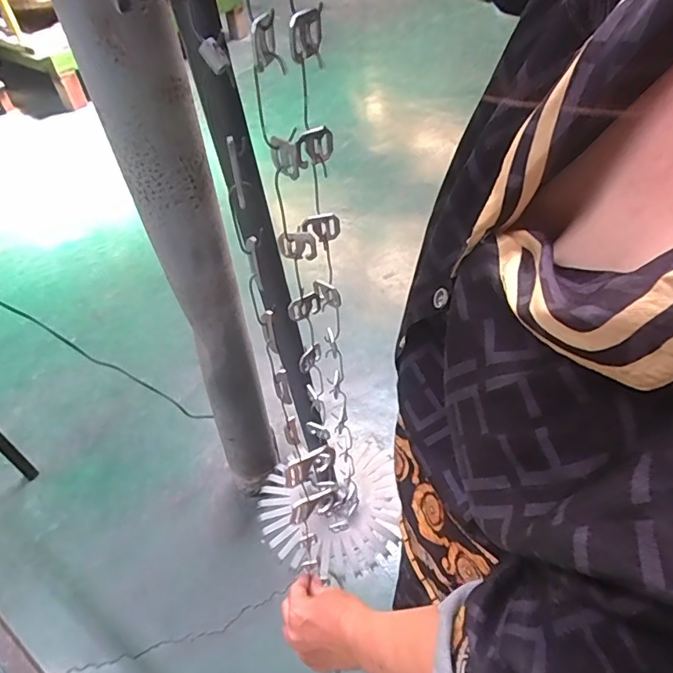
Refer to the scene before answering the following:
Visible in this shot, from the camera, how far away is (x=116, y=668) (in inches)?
39.74

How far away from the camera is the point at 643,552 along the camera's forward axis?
140 mm

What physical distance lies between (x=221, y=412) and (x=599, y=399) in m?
0.860

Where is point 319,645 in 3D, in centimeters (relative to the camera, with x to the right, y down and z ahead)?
(-1.6, 29.4, 47.4)

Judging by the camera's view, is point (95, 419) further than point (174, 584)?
Yes

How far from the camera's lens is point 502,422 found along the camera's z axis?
0.752ft

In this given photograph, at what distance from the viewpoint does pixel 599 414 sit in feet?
0.625

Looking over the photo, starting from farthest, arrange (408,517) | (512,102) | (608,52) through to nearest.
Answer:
(408,517) > (512,102) > (608,52)

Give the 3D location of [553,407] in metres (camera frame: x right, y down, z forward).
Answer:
(0.090, 0.029, 0.205)

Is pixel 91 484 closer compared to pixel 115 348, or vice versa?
pixel 91 484

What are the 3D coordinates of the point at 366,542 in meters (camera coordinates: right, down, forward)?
(0.039, 0.265, 0.639)

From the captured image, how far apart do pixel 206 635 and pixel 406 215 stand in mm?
1689

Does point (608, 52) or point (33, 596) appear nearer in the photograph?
point (608, 52)

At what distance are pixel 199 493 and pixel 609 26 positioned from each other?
1.284 meters

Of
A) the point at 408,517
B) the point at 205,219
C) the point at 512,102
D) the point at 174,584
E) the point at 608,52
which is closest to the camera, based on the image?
the point at 608,52

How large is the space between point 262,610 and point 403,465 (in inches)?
32.07

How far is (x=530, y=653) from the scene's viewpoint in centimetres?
23.1

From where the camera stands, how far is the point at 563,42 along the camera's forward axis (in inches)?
8.91

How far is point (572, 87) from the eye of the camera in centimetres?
19.6

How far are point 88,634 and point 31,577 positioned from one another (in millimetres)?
212

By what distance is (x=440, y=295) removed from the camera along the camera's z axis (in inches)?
12.53

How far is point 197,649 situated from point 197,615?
0.211 feet

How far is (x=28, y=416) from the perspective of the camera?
1.462 meters
